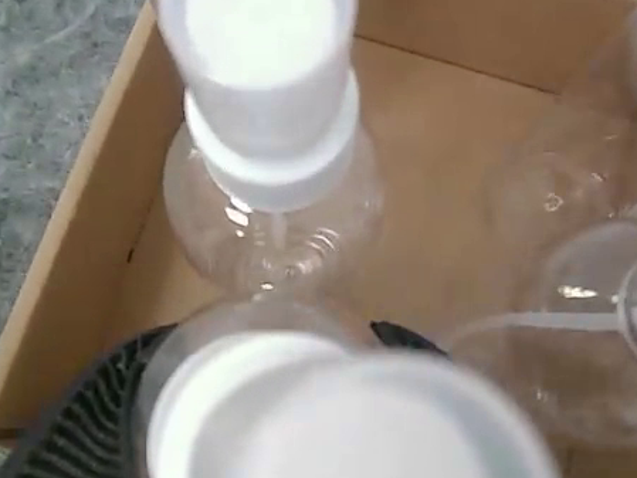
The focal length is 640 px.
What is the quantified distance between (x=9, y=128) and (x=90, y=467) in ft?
0.495

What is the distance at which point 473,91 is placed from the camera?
225 mm

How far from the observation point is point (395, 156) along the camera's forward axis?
0.218 metres

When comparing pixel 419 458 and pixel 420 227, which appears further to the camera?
pixel 420 227

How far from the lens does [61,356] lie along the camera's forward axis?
17.8 centimetres

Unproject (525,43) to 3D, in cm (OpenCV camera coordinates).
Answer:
(6.7, -6.3, 20.9)

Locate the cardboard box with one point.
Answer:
[65,256]

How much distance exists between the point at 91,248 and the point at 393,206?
9.6 centimetres

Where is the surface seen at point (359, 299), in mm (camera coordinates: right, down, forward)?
(13, 19, 202)

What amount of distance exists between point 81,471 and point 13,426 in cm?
8.4

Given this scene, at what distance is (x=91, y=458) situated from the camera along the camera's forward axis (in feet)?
0.304

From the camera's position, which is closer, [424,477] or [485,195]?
[424,477]

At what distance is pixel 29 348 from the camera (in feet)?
0.521

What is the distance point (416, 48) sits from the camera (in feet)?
0.746

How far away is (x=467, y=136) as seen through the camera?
0.220m

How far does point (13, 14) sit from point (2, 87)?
2.8cm

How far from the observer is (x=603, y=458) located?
0.169 meters
